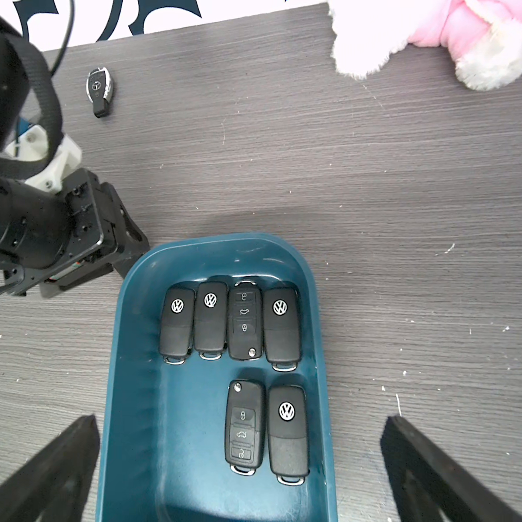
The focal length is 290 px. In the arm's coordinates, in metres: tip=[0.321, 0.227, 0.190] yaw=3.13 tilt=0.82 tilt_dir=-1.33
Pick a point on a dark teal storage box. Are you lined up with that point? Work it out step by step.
Dark teal storage box: pixel (124, 362)
Going straight down, the gripper lands at: (301, 392)
Offset right in the picture ≈ -0.142 m
Offset up in the picture ≈ 0.020 m
Picture right, in the arm's axes = (cos(yaw), sin(yaw)) = (cos(3.13), sin(3.13)) = (-1.000, 0.012)
Picture up, in the arm's axes = (-sin(yaw), cos(yaw)) = (-0.012, -1.000)
Move = offset right * picture right + offset up * picture up = -0.142 * (-1.000, 0.012) + 0.020 * (-0.012, -1.000) = (0.142, -0.022) m
Goal = tip + move = (0.321, 0.227) + (0.142, -0.022) = (0.463, 0.205) m
Length of the move = sqrt(0.142^2 + (-0.022)^2) = 0.144 m
Lined up (within 0.02 m)? 0.144 >= 0.02, so no
